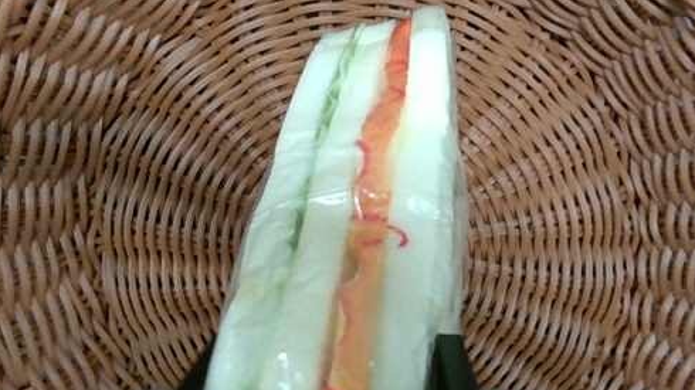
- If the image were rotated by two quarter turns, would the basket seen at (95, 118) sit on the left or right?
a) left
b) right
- b) right
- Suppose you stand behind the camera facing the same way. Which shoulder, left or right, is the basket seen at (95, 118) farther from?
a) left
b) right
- b) right
